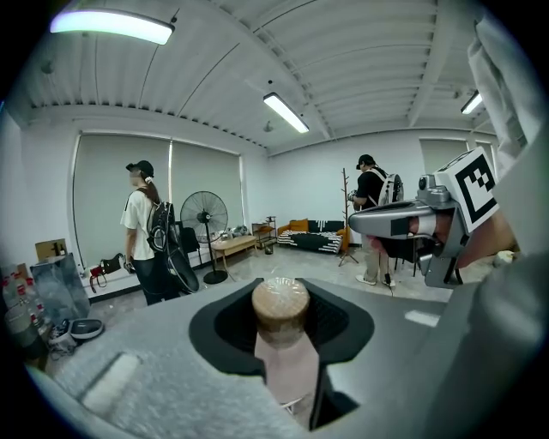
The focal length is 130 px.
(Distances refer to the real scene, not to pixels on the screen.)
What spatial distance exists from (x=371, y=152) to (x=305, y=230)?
8.248ft

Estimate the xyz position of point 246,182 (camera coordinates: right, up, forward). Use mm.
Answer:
(-782, 915, 3235)

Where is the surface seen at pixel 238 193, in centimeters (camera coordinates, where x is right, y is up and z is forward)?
(-100.6, 62.8, 324.8)

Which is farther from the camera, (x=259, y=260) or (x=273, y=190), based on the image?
(x=273, y=190)

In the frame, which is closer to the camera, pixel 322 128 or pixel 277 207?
pixel 322 128

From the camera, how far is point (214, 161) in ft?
8.682

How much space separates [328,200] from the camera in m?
3.135

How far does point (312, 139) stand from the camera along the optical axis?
9.668 feet

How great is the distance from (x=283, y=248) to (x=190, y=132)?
334.1cm

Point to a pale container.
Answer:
(284, 359)

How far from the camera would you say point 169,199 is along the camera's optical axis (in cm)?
193.1

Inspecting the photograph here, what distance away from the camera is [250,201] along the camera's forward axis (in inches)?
132.67

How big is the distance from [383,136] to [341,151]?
104.8 cm

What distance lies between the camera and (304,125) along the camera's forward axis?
196.1 cm

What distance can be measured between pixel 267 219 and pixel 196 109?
121.36 inches

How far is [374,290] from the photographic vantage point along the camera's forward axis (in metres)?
1.310

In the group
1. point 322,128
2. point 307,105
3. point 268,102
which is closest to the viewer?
point 268,102

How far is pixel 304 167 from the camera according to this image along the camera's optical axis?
10.939 feet
